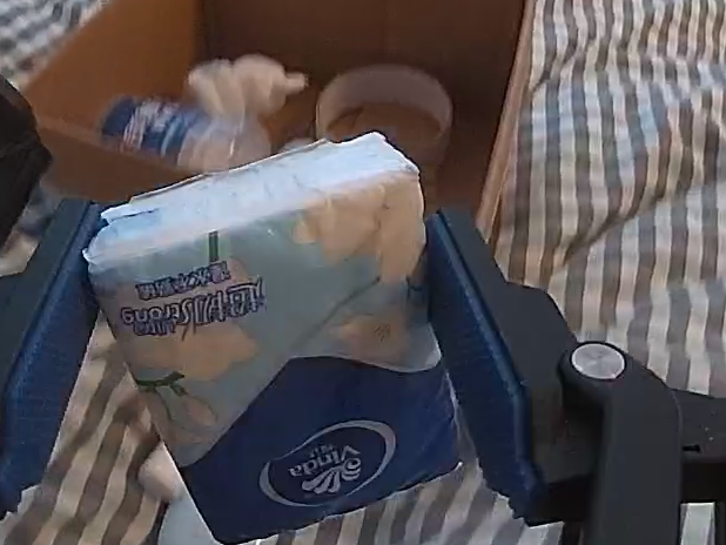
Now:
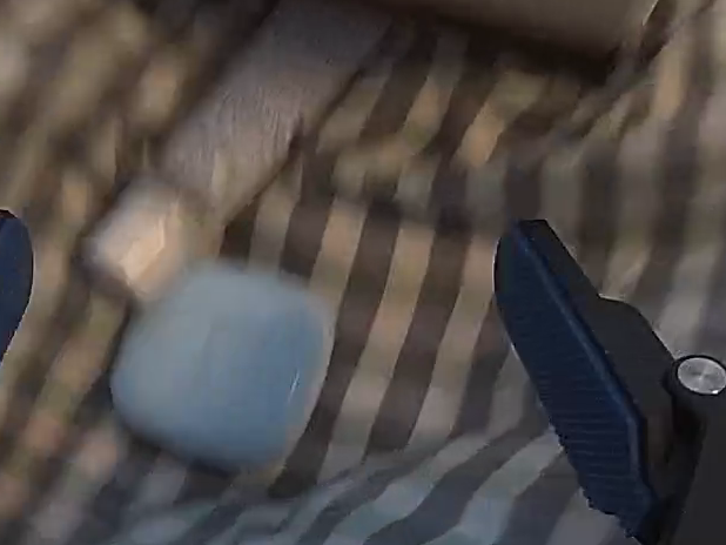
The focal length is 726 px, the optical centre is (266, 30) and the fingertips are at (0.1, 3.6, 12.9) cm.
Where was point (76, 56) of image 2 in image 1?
[129, 363]
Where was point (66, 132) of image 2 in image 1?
[125, 404]
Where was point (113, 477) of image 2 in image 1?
out of view
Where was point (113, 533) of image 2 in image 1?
out of view
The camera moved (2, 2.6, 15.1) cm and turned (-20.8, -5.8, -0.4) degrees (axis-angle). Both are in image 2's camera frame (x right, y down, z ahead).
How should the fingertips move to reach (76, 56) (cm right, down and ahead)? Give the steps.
Match in image 1: (129, 363)
Lens distortion: too large to triangulate
Estimated depth ≈ 19.1 cm
Right of the camera = (x − centre x) × depth / focal length = (76 − 266) × 19.1 / 726 = -5.0 cm
Down from the camera = (y − centre y) × depth / focal length = (56 − 30) × 19.1 / 726 = 0.7 cm
From the fingertips = (right, down, depth) − fingertips = (-5.0, 0.7, 19.1) − (0.1, 3.6, 12.9) = (-5.1, -2.9, 6.2) cm
Would the fingertips close on that exact spot? no
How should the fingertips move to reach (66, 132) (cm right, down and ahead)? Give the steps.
Match in image 1: (125, 404)
Lens distortion: too large to triangulate
Estimated depth ≈ 17.9 cm
Right of the camera ≈ -5.1 cm
Down from the camera ≈ 2.6 cm
From the fingertips = (right, down, depth) − fingertips = (-5.1, 2.6, 17.9) − (0.1, 3.6, 12.9) = (-5.2, -1.0, 5.0) cm
Would the fingertips close on that exact spot? no
